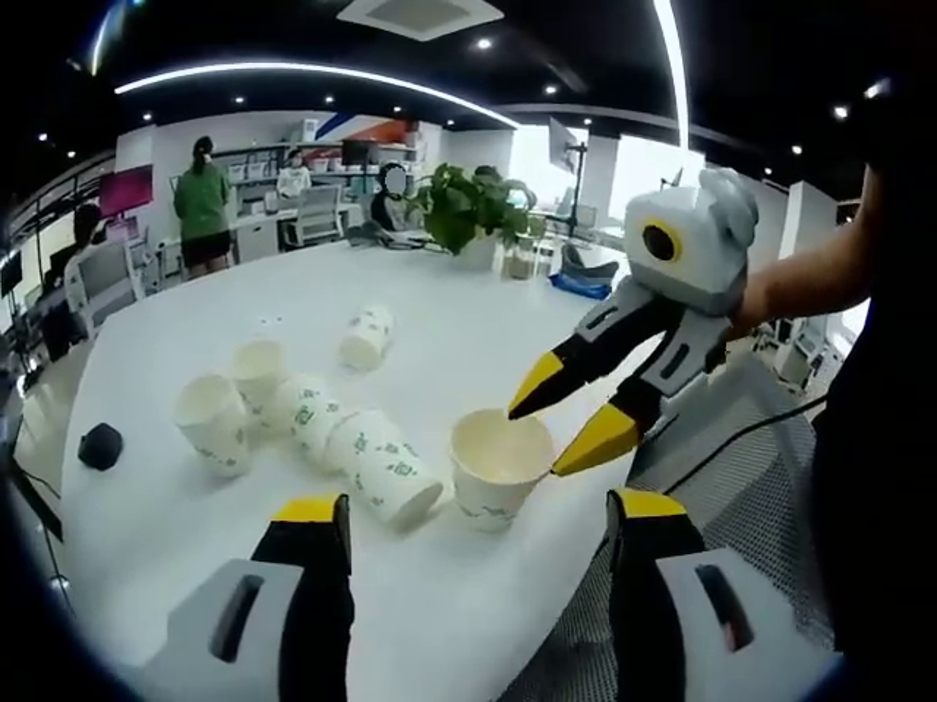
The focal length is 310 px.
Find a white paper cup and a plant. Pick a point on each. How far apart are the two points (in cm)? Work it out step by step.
White paper cup: pixel (369, 335), depth ~ 38.4 cm
Plant: pixel (463, 208), depth ~ 72.3 cm
Difference across the image ~ 35.6 cm
Depth difference = 72.3 - 38.4 = 33.9 cm
Straight-line distance = sqrt(difference across the image**2 + depth difference**2) = sqrt(35.6**2 + 33.9**2) = 49.2 cm
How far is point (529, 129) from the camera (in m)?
4.838
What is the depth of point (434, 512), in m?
0.236
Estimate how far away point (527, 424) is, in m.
0.223
